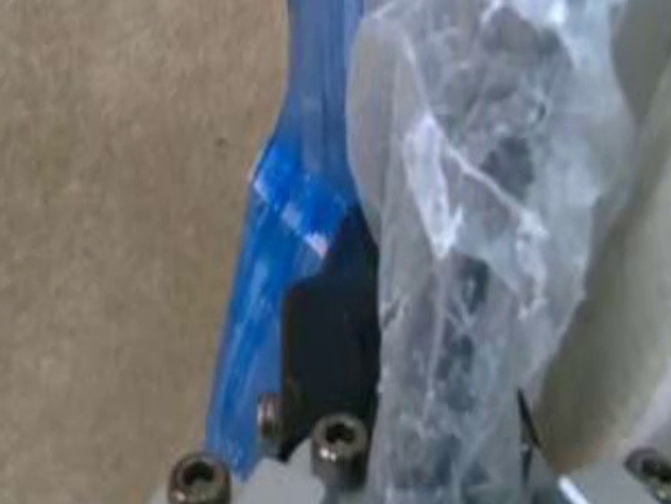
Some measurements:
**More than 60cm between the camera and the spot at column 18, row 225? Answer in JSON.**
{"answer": false}

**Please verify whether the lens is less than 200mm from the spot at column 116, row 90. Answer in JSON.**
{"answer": false}

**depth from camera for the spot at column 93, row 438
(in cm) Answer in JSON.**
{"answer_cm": 40.7}

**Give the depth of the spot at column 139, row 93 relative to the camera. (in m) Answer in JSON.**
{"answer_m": 0.465}

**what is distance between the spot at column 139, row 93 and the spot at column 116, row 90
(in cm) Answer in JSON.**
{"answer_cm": 1.5}

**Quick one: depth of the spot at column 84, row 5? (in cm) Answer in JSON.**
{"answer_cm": 47.4}

